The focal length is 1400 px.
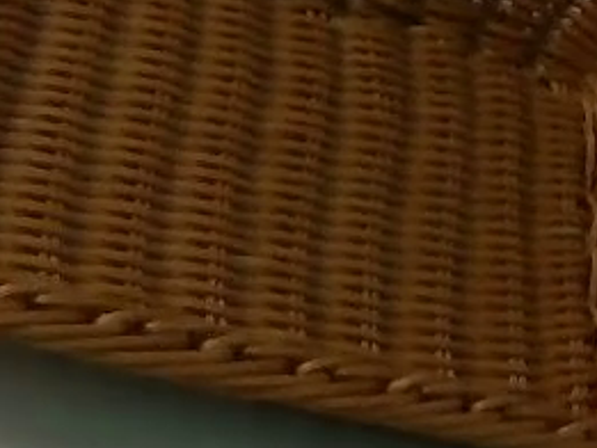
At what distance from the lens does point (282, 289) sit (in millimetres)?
428

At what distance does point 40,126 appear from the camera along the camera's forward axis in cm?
42.6

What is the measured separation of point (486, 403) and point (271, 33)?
0.173 meters

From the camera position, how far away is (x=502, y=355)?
44.4cm

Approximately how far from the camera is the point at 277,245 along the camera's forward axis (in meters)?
0.435

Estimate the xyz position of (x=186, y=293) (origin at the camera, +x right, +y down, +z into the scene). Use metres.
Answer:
(-0.033, 0.021, 0.415)

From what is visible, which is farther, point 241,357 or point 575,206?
point 575,206

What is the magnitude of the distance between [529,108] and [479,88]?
20 mm

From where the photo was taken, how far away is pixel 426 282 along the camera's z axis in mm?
449

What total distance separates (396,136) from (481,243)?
4.7 centimetres

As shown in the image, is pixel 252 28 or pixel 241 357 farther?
pixel 252 28

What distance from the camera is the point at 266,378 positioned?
1.114 ft

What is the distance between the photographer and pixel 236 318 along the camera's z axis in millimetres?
416

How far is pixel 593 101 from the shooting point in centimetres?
50.5

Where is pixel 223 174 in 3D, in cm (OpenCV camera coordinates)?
(-2.4, -1.5, 44.1)

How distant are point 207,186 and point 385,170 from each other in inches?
2.54

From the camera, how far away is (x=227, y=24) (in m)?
0.472

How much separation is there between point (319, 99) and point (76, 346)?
0.559 ft

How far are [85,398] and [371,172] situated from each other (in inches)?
5.06

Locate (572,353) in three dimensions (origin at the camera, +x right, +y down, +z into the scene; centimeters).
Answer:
(8.9, 4.2, 45.3)

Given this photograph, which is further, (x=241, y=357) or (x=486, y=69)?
(x=486, y=69)
